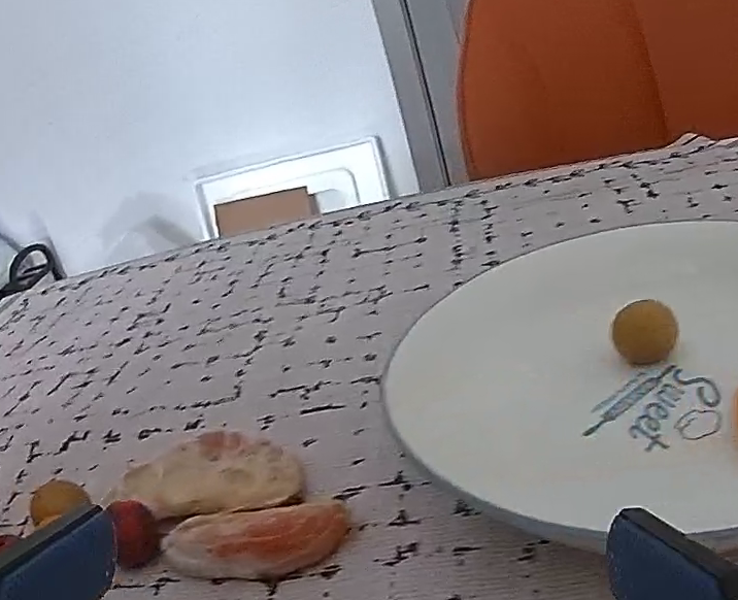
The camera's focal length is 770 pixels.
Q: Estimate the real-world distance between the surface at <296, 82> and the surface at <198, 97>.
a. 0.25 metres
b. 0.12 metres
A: a. 0.25 metres
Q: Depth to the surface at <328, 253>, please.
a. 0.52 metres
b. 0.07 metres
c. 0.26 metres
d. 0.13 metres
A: a. 0.52 metres
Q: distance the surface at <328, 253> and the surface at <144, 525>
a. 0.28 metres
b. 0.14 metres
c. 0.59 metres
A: a. 0.28 metres
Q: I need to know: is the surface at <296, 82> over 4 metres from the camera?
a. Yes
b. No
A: b. No
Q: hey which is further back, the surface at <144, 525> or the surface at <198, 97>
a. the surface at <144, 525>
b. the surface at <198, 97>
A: b. the surface at <198, 97>
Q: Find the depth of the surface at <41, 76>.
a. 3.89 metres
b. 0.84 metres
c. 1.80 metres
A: c. 1.80 metres
